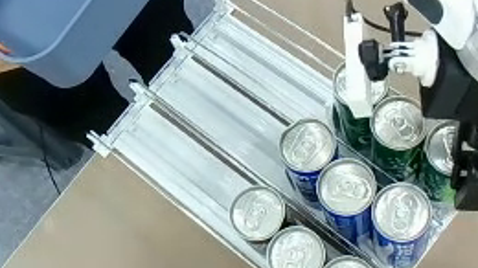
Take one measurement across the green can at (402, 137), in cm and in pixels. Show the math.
Real span ≈ 4.6 cm
Edge pixels: (372, 137), (423, 137)
Span in pixels = 423 − 372 = 51 px
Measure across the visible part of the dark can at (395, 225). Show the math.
Real span ≈ 4.7 cm
Edge pixels: (374, 225), (429, 225)
Span in pixels = 429 − 374 = 55 px
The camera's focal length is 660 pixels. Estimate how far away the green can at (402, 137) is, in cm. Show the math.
Distance = focal length × real span / span in pixels = 660 × 4.6 / 51 = 59.5 cm
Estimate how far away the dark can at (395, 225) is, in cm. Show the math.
Distance = focal length × real span / span in pixels = 660 × 4.7 / 55 = 56.4 cm
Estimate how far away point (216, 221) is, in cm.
72.7
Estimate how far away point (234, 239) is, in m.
0.714
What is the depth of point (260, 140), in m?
0.737
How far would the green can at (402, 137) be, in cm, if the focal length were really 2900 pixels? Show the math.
Distance = focal length × real span / span in pixels = 2900 × 4.6 / 51 = 261.6 cm
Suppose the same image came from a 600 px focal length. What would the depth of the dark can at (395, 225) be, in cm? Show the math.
Distance = focal length × real span / span in pixels = 600 × 4.7 / 55 = 51.3 cm
